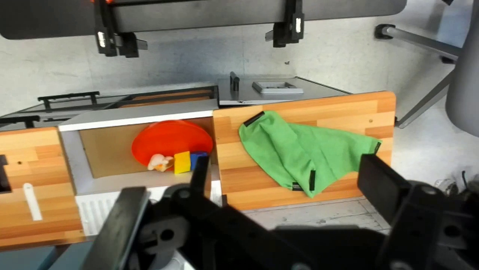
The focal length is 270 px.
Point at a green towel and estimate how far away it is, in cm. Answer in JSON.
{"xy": [310, 146], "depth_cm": 60.3}
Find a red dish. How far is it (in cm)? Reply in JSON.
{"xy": [170, 139], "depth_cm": 65.2}
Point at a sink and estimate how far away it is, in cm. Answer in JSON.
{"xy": [108, 183], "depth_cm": 66.3}
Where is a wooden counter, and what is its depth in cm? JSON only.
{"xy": [239, 187], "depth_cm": 63.0}
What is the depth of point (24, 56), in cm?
111.9
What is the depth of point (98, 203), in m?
0.63
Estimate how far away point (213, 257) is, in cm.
9.8
